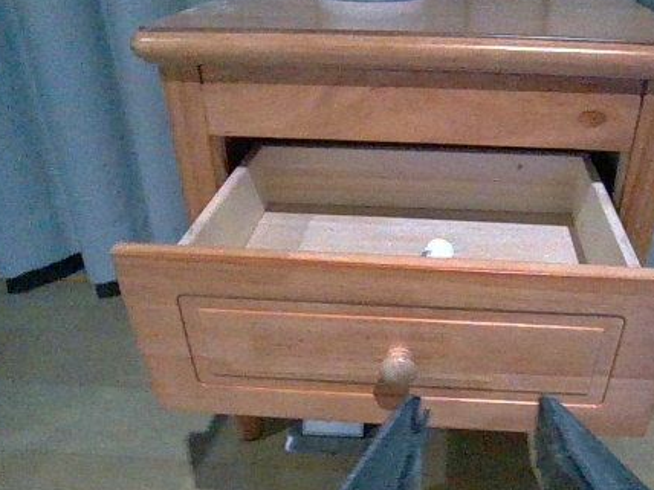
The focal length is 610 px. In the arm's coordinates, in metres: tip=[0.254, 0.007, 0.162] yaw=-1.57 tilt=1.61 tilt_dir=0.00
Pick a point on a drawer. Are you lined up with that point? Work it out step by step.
Drawer: pixel (295, 304)
Going straight down, the gripper lands: below the picture
Offset right in the picture ~ -0.085 m
Offset up in the picture ~ 0.269 m
Picture right, in the arm's axes = (cos(yaw), sin(yaw)) = (cos(-1.57), sin(-1.57)) = (0.001, -1.000)
Picture up, in the arm's axes = (-sin(yaw), cos(yaw)) = (1.000, 0.001)
Move = offset right * picture right + offset up * picture up = -0.085 * (0.001, -1.000) + 0.269 * (1.000, 0.001) = (0.269, 0.085) m
Goal = tip + move = (0.254, 0.007) + (0.269, 0.085) = (0.523, 0.092) m
Length of the move = sqrt(0.269**2 + 0.085**2) = 0.282 m
Lined up (within 0.02 m)? 0.282 >= 0.02, so no
